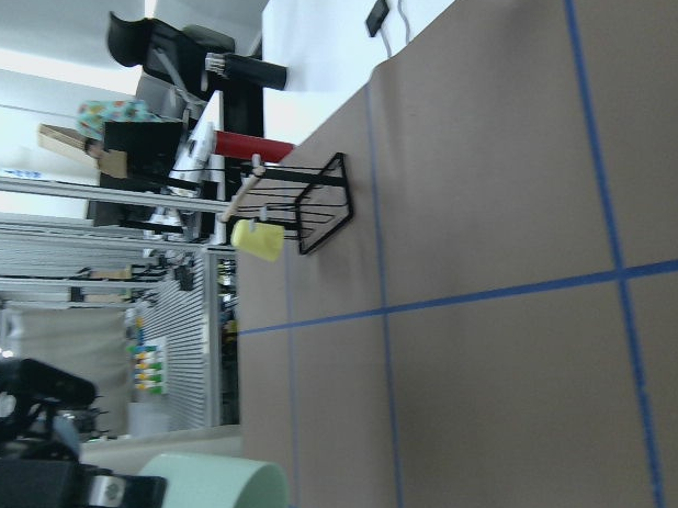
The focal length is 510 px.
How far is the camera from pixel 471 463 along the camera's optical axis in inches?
24.57

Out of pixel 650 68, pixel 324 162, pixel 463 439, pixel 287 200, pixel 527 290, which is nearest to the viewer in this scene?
pixel 650 68

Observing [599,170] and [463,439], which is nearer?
[599,170]

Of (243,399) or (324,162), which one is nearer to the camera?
(324,162)

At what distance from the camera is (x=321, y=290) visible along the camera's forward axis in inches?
40.13

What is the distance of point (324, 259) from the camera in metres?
1.015

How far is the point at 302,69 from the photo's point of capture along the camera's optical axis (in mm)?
1407

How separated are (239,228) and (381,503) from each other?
1.750 feet

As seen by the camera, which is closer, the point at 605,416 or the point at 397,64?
the point at 605,416

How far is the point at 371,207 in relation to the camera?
85.9 centimetres

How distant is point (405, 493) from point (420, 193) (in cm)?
43.8

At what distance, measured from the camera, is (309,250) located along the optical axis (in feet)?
3.465

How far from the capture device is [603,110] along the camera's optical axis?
488 mm

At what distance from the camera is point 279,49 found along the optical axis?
158.1cm

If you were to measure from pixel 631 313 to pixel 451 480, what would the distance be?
33.4 cm

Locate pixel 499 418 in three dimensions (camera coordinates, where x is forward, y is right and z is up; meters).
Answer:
(0.585, 0.186, -0.190)

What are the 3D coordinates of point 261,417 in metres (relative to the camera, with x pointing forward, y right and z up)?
(1.288, -0.197, -0.417)

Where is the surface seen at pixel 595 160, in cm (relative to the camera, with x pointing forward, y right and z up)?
(49.4, 25.0, 9.1)

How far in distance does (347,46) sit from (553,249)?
32.63 inches

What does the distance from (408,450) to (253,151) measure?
92.1 centimetres

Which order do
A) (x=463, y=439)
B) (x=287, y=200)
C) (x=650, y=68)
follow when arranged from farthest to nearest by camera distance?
(x=287, y=200)
(x=463, y=439)
(x=650, y=68)

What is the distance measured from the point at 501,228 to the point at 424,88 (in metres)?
0.267

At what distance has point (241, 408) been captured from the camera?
143.8 cm
